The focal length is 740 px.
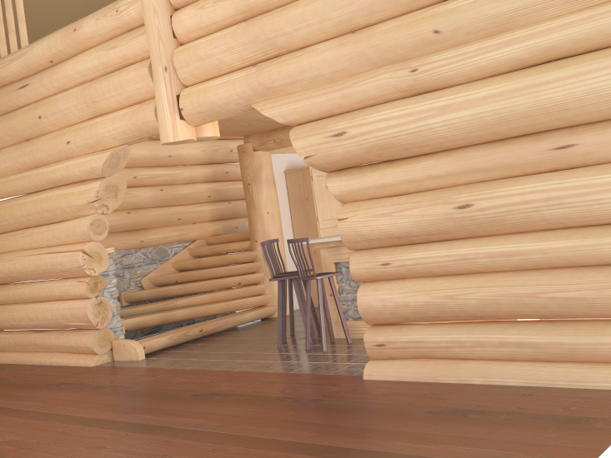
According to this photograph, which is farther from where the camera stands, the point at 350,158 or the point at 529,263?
the point at 350,158

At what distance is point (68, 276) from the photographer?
10.2 m

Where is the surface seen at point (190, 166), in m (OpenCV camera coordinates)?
(-2.01, -1.09, 12.95)

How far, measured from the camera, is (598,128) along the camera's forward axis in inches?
213

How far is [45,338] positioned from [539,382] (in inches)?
290

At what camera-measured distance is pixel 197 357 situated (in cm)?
933

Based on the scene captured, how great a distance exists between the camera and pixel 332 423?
553 cm

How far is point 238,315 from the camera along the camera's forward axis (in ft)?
37.8

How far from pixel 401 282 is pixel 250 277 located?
586 cm

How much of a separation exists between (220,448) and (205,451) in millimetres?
107

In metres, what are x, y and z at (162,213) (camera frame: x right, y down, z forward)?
(-2.38, -0.26, 12.33)

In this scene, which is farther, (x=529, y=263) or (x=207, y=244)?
(x=207, y=244)

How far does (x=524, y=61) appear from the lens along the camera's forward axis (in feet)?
18.6

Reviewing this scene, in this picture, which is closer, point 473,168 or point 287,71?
point 473,168

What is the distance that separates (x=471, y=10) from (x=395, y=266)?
227cm

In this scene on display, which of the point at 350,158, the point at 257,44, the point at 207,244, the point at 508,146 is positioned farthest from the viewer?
the point at 207,244

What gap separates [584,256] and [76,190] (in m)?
6.85

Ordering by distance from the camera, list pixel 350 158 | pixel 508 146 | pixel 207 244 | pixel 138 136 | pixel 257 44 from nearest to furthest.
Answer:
pixel 508 146
pixel 350 158
pixel 257 44
pixel 138 136
pixel 207 244

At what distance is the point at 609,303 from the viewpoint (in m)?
5.34

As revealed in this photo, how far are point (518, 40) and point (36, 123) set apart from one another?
23.2 ft

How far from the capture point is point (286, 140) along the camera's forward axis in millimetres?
11747

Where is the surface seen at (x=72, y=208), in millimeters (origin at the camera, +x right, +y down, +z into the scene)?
(-3131, -277, 10002)

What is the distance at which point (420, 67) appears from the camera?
6.23 m
